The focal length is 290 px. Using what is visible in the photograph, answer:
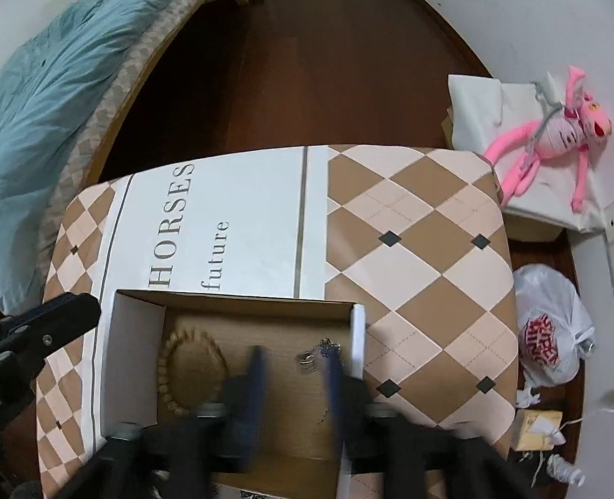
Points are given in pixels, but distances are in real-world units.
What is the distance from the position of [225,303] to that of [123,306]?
0.084 metres

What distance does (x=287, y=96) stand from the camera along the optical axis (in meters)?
0.943

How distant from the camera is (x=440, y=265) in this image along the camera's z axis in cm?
21.9

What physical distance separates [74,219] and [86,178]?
173 millimetres

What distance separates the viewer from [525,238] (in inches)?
21.64

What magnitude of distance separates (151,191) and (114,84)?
1.448 ft

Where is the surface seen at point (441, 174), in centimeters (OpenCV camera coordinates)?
(12.8, -7.4, 24.8)

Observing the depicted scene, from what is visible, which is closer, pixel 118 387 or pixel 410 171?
pixel 118 387

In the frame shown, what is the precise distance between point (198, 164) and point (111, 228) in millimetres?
133

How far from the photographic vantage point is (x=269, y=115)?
36.22 inches

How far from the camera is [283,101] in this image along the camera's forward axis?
935 mm

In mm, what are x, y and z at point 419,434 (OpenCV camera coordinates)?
(31, 48, 61)

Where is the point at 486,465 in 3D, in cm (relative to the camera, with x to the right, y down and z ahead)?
(4.6, 5.1, 4.6)

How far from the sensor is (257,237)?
25.2 centimetres

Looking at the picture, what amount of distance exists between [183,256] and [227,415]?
0.700 feet

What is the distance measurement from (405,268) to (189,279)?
189 millimetres

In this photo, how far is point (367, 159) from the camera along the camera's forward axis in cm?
26.4

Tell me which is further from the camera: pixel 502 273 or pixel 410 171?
pixel 410 171

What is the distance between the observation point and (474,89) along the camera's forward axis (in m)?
0.582

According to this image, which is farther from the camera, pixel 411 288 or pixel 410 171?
pixel 410 171

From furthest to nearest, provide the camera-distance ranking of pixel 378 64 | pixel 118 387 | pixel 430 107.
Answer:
1. pixel 378 64
2. pixel 430 107
3. pixel 118 387

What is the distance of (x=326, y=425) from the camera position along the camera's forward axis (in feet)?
0.615

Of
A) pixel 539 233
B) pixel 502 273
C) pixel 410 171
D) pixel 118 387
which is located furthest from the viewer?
pixel 539 233
